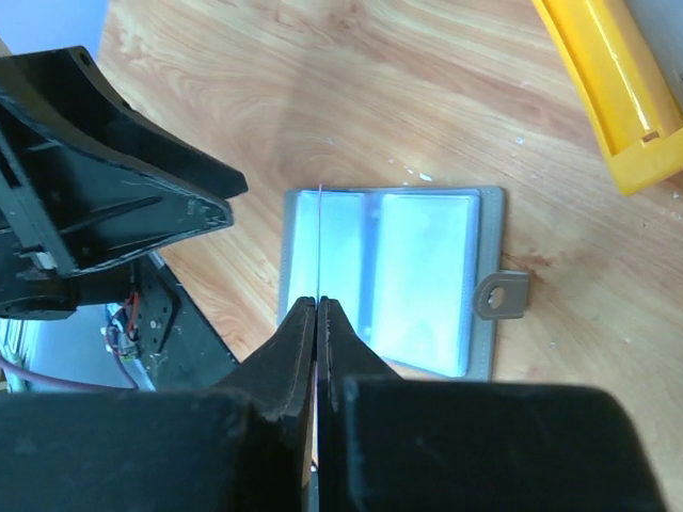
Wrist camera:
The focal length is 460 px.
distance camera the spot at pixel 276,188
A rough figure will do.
0.35 metres
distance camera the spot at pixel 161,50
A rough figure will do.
0.46 metres
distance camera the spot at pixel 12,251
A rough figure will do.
0.38 metres
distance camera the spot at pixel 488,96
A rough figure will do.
0.24 metres
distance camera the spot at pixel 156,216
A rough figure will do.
0.22 metres
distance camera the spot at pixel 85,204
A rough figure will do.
0.21 metres
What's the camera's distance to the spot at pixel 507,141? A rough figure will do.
0.23 metres
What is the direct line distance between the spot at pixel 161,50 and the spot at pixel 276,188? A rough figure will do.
0.24 metres
